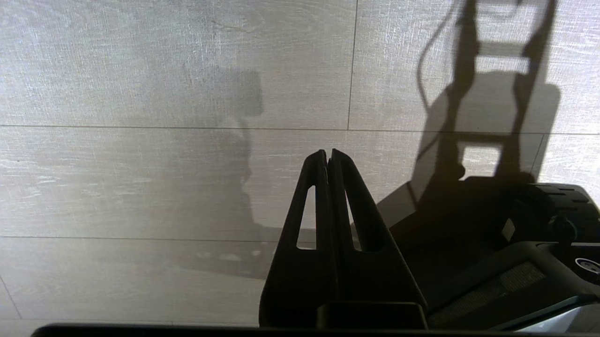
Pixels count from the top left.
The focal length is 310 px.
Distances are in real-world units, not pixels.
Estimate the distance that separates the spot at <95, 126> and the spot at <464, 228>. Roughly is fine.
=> 23 in
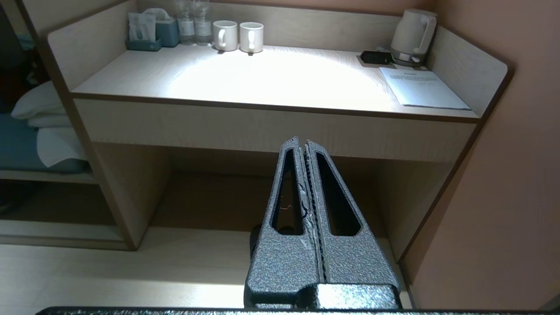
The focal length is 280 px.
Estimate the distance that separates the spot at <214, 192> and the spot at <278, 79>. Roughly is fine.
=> 33 in
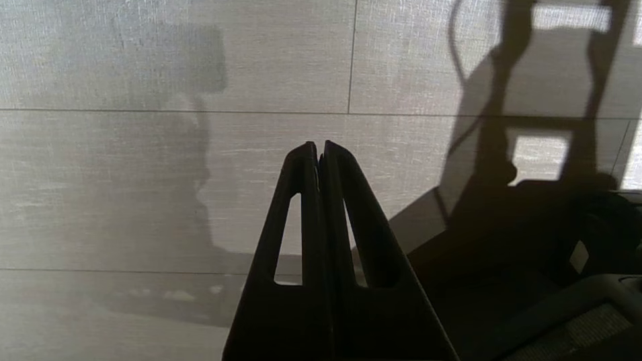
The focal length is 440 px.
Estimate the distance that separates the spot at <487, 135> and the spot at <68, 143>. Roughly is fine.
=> 17 in
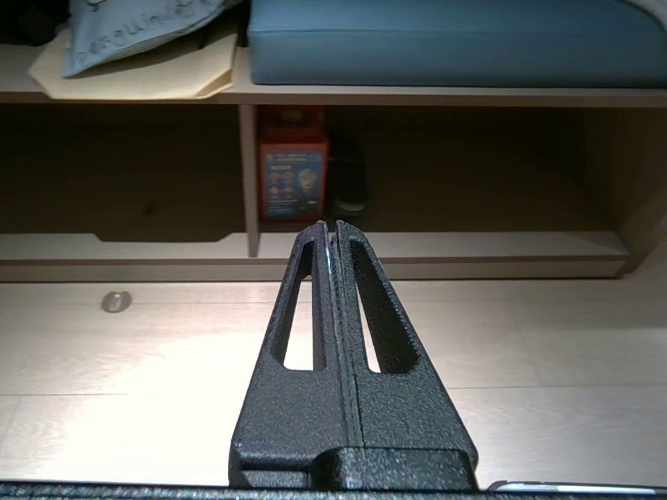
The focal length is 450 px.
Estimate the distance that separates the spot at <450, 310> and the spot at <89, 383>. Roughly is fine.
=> 28 in
